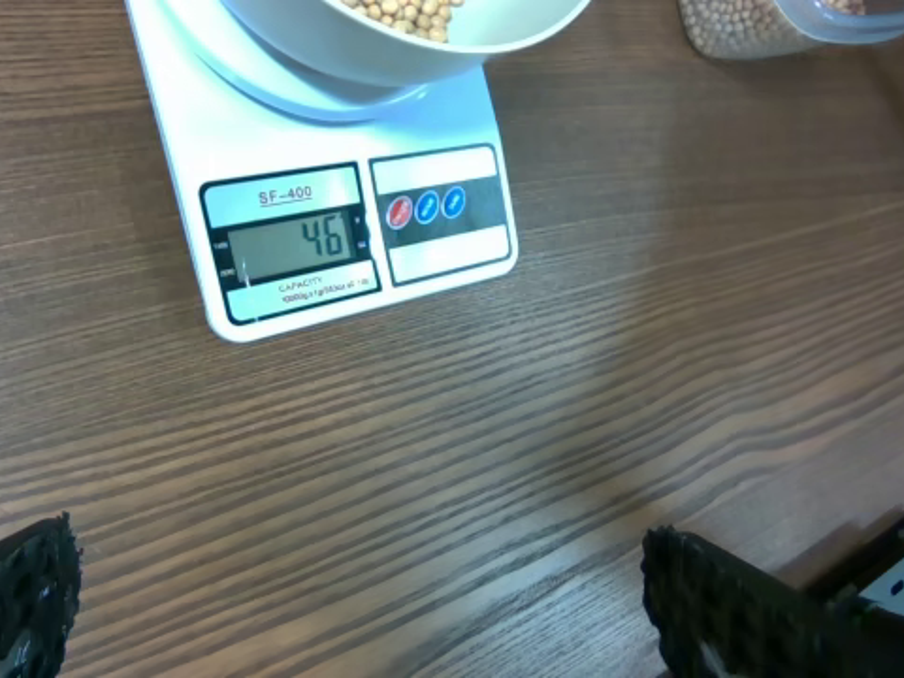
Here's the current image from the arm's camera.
Advance the TCP 22 centimeters along its approach direction: would it remain short of the white bowl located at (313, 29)?
A: No
B: Yes
-> A
move needed by the fingertips to reach the white scale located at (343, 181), gripper frame
-> 1.4 centimeters to the left, 2.0 centimeters up, 18.5 centimeters forward
By how much, and which way, is the white bowl off to the side of the gripper?
-> 1.9 centimeters to the left
Vertical offset of the white bowl w.r.t. gripper axis, end-effector frame.
A: 7.6 centimeters down
B: 7.6 centimeters up
-> B
